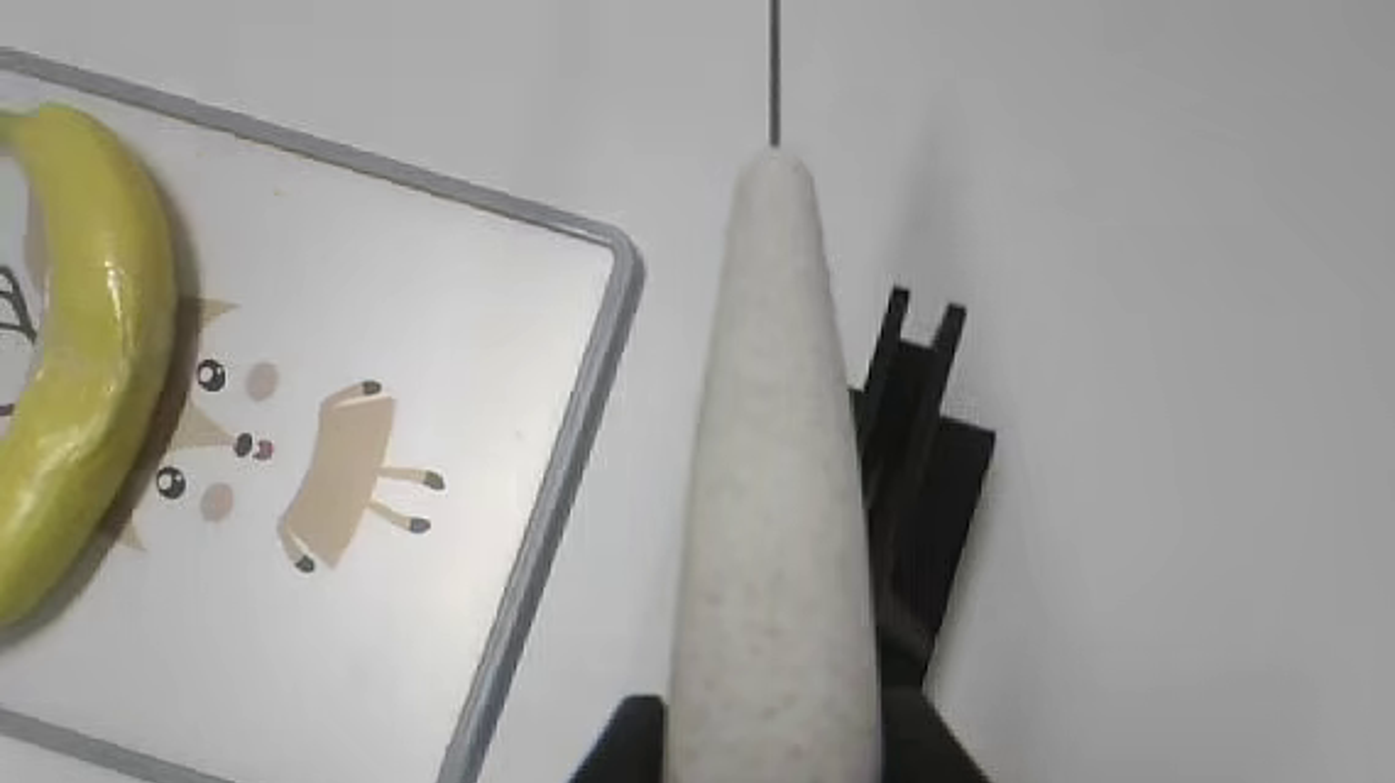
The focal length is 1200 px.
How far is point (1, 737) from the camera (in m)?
0.398
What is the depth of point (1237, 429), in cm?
41.2
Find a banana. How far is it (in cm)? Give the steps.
Location: (101, 365)
Edges: (88, 116), (88, 544)
Size in the image = 544 − 116 = 428 px
Actual size ≈ 13.7 cm
Depth = focal length × actual size / size in the image = 1200 × 13.7 / 428 = 38.4 cm
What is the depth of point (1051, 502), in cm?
41.0
